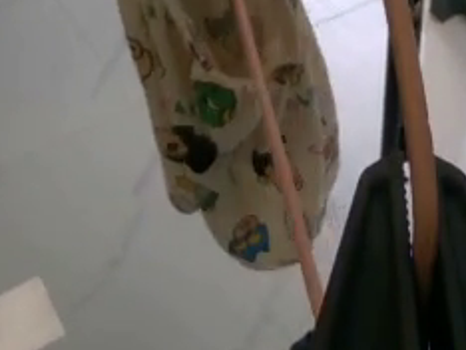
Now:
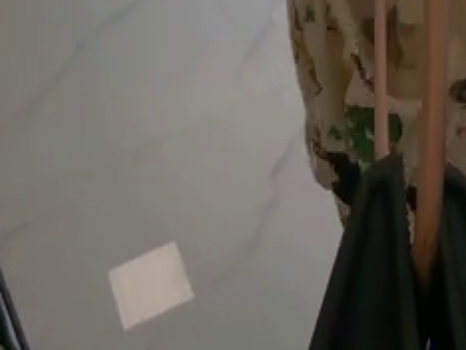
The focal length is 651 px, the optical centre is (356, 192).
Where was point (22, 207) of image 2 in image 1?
out of view
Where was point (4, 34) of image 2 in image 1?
out of view
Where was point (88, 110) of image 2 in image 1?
out of view
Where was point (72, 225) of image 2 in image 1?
out of view
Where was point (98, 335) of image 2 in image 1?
out of view
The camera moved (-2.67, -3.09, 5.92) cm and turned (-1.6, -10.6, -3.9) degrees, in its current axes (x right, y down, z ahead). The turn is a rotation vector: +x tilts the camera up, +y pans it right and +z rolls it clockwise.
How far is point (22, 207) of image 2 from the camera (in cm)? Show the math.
Match in image 1: out of view, so can't triangulate
Depth by eye ≈ 140.0 cm
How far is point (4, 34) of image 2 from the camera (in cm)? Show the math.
Match in image 1: out of view, so can't triangulate
Depth by eye ≈ 175.1 cm
